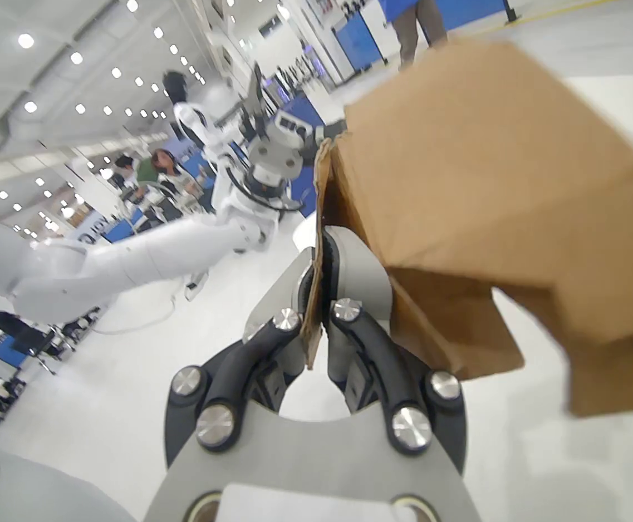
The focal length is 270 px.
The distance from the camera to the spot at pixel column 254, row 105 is 29 centimetres.
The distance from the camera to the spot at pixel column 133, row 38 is 435 centimetres.
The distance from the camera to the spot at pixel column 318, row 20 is 449 centimetres.
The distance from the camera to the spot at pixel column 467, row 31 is 310 centimetres.
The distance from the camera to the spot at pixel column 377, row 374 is 7 centimetres.
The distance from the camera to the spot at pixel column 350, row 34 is 453 centimetres.
